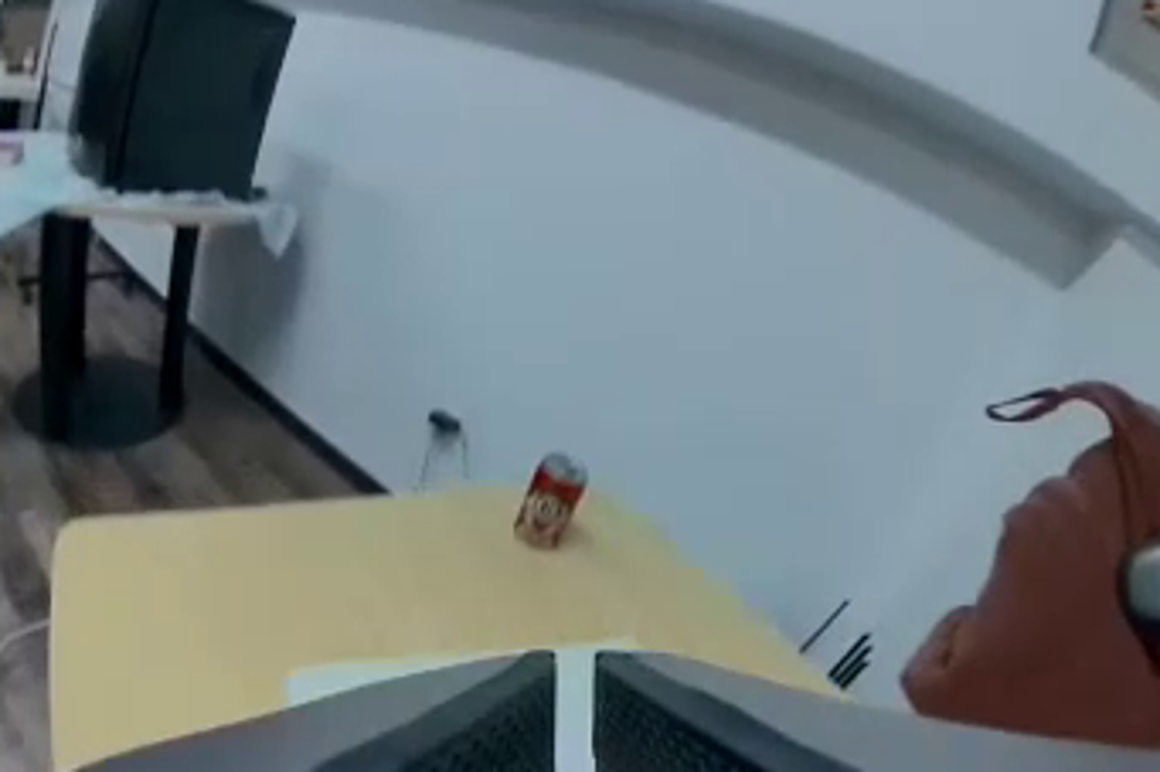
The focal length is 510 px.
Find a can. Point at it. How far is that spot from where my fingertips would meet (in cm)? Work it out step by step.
Where the fingertips would meet: at (604, 638), depth ≈ 11.0 cm
Can: at (556, 488), depth ≈ 49.2 cm
Forward = object depth − fingertip depth = 49.2 − 11.0 = 38.2 cm
Right of the fingertips ≈ -2.1 cm
Down from the fingertips ≈ 2.9 cm
Distance = √(forward² + right² + down²) = √(38.2² + (-2.1)² + 2.9²) = 38.4 cm
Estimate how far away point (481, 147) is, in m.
1.207
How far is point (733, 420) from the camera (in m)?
1.059
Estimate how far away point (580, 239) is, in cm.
114.0
